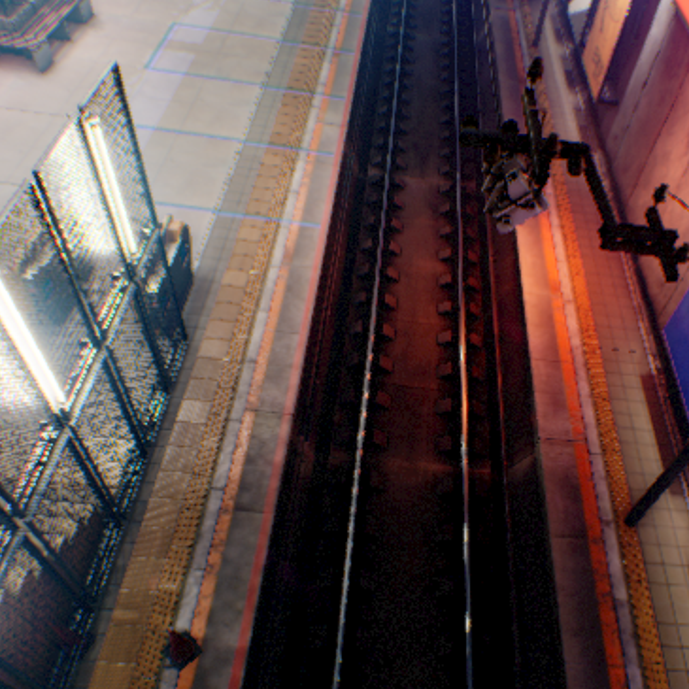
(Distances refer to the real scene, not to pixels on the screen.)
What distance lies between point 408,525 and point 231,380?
4.17 meters

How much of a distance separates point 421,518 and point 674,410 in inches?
210

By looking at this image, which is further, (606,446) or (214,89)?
(214,89)

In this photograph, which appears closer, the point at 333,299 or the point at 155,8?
the point at 333,299

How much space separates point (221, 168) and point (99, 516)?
966 cm

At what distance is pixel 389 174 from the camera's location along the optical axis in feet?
60.3

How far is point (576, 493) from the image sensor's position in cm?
979

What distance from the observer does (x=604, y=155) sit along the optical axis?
680 inches

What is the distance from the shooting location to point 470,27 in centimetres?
2706

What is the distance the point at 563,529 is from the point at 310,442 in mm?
4993

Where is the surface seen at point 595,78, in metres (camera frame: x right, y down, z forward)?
(6.92, -7.08, 17.00)

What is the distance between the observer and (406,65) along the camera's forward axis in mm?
23709

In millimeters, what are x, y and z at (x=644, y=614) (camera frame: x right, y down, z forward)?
(4604, 4142, 8258)

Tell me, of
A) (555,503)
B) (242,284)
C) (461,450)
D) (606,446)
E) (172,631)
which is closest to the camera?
(172,631)

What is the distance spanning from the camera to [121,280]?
349 inches

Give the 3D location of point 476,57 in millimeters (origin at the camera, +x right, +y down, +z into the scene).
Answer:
(5095, -10409, 23958)

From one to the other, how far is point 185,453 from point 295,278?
188 inches

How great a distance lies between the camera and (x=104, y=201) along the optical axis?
832 centimetres

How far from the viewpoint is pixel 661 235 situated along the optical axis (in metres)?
5.61

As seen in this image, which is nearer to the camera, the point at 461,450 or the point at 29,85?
the point at 461,450

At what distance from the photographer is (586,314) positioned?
12948 mm

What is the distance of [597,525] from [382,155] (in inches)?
531

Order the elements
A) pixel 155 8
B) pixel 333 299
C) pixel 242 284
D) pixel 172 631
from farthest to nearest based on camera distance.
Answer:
pixel 155 8, pixel 333 299, pixel 242 284, pixel 172 631
